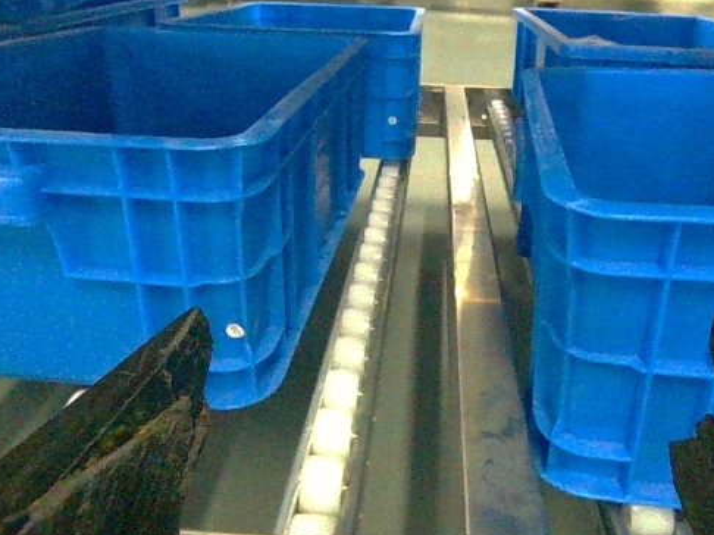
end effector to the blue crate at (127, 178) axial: 6.8 inches
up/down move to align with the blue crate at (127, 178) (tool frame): down 2.5 inches
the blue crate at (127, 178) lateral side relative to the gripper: left
